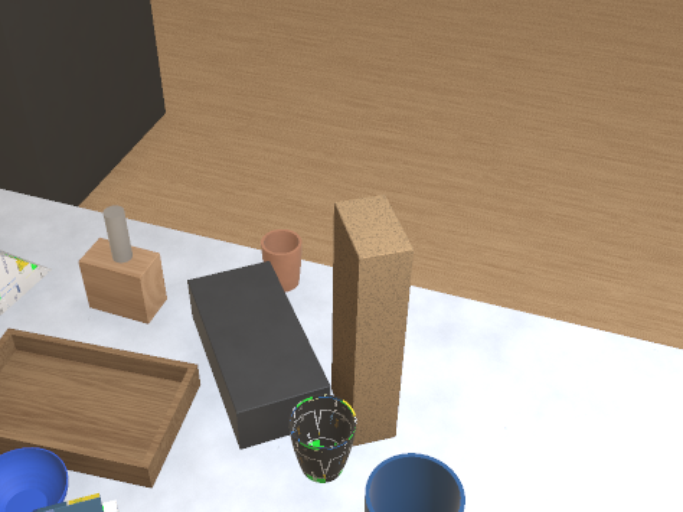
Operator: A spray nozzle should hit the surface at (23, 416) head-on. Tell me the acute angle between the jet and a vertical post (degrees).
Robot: 0 degrees
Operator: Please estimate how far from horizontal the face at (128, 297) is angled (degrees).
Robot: 90 degrees
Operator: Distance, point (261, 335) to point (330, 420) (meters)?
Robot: 0.118 metres
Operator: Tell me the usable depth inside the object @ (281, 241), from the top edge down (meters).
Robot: 0.056 metres
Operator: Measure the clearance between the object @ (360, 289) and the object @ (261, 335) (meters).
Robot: 0.012 metres
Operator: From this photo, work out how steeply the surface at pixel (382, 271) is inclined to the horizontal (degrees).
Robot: 90 degrees
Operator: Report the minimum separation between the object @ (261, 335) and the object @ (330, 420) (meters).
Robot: 0.014 metres
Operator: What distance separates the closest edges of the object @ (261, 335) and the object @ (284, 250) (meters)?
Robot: 0.007 metres
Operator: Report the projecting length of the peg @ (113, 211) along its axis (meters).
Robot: 0.063 metres
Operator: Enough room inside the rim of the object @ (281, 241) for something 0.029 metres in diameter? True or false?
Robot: true
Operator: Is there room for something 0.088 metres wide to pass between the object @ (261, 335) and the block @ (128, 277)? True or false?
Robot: false
